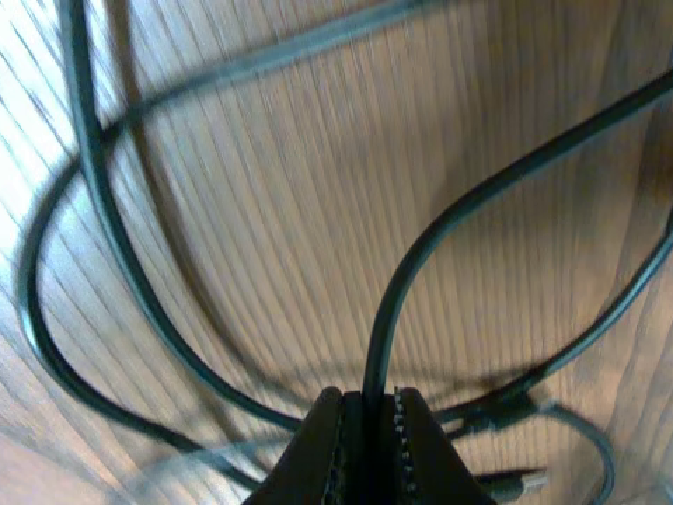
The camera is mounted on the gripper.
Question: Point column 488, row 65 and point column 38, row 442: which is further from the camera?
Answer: Point column 38, row 442.

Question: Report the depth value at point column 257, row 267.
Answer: 5.1 in.

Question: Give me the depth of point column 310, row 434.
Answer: 2.9 in.

